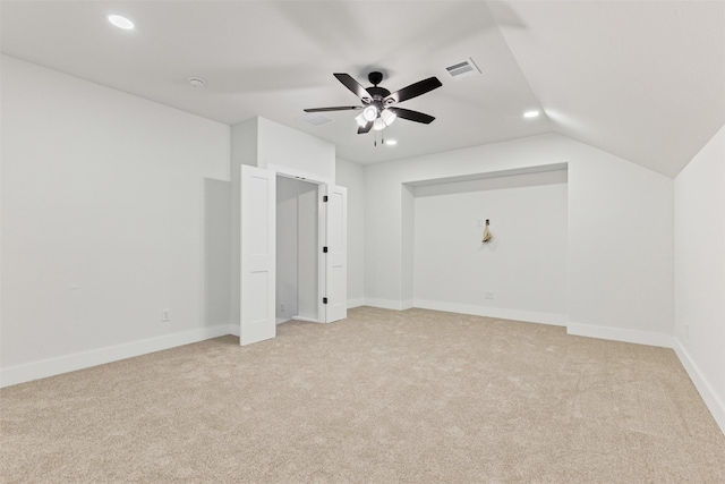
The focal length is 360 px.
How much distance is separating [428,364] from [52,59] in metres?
4.38

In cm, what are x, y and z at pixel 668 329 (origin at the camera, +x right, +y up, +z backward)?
(356, -101, -416)

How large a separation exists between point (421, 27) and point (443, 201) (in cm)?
411

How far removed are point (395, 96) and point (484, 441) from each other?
2667 mm

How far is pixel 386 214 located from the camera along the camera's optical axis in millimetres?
6680

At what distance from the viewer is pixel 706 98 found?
200 cm

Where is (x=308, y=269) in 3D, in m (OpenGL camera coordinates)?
(-0.84, -0.43, -5.59)

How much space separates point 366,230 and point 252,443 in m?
5.10

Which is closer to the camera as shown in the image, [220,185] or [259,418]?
[259,418]

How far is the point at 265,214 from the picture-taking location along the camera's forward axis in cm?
441

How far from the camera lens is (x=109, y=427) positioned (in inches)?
90.0

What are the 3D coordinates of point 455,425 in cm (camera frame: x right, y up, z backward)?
(61, -119, -233)

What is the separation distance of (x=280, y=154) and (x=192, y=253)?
5.48 ft

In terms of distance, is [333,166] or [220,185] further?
[333,166]

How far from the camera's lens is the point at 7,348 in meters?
3.02

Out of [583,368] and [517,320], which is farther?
[517,320]

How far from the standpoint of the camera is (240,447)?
6.81 ft

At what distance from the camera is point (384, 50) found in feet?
9.44

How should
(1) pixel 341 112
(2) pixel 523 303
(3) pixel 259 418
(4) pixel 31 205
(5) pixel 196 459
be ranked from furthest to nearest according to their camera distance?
(2) pixel 523 303
(1) pixel 341 112
(4) pixel 31 205
(3) pixel 259 418
(5) pixel 196 459

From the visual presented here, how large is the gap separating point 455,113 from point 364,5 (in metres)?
2.22

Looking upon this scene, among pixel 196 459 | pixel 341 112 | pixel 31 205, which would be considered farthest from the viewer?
pixel 341 112

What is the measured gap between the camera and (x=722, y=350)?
235cm

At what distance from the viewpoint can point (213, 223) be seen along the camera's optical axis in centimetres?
455
